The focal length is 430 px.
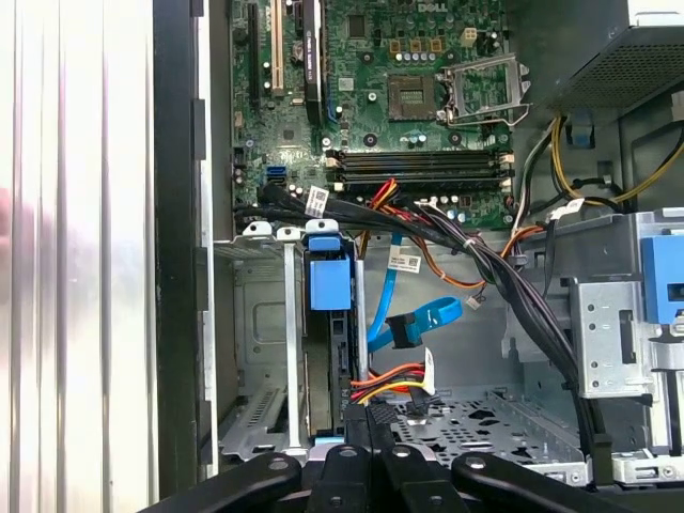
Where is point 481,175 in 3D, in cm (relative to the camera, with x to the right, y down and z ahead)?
(12.2, -7.3, 36.3)

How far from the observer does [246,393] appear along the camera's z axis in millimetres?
371

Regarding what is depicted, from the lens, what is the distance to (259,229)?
0.222 metres

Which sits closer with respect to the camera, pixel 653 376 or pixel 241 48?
pixel 653 376

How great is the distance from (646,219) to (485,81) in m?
0.207

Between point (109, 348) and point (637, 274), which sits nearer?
point (637, 274)

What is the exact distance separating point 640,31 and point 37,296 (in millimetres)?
493

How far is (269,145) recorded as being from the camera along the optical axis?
36.9 cm

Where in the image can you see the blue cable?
(422, 319)

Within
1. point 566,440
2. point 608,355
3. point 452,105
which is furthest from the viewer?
point 452,105

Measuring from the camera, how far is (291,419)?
0.223 m

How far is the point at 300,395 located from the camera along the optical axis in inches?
8.87

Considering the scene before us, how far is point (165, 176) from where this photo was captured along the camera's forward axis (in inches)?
8.20

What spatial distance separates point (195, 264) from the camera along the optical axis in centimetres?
20.9

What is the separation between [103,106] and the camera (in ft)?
1.268

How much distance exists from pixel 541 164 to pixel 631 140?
8.3 cm

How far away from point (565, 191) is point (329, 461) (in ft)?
1.046

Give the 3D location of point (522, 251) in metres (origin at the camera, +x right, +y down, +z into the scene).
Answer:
(0.152, -0.008, 0.353)
